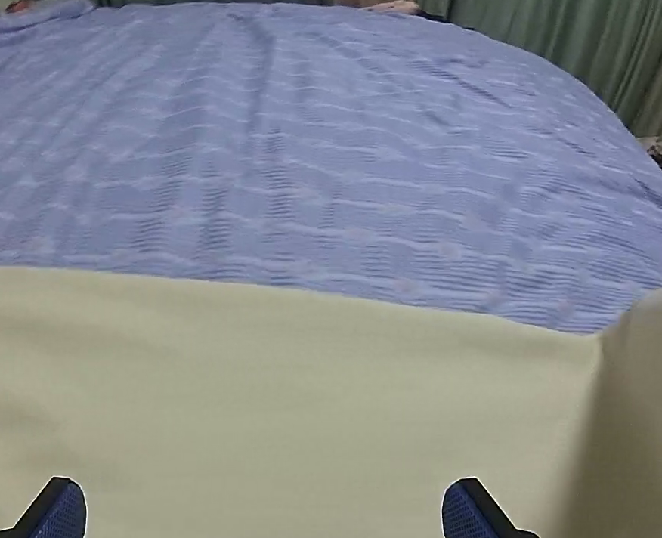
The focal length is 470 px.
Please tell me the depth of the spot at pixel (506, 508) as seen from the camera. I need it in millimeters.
269
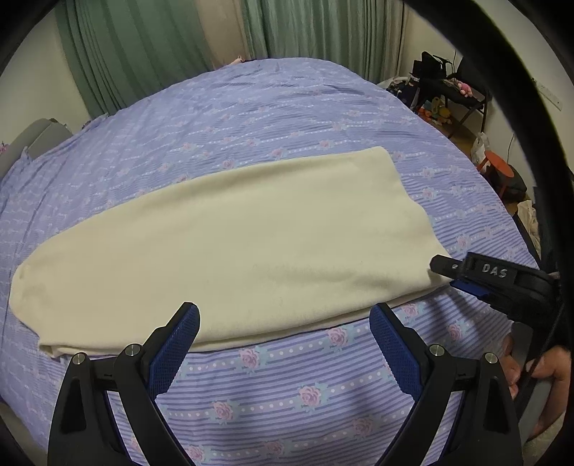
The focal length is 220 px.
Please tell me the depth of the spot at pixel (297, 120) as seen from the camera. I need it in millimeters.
420
